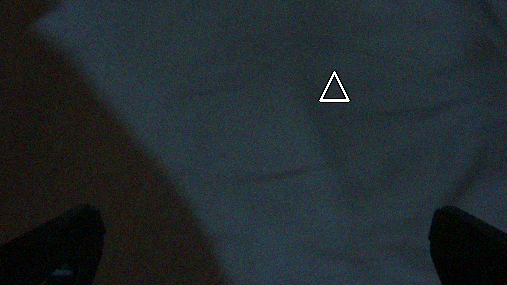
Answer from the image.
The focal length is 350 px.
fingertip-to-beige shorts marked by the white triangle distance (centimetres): 15
